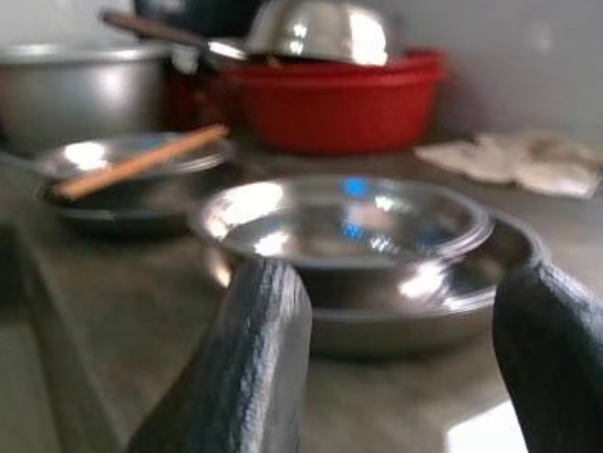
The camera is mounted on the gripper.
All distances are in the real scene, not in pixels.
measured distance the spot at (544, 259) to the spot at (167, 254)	9.7 inches
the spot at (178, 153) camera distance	19.8 inches
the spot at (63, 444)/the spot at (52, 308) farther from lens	The spot at (63, 444)
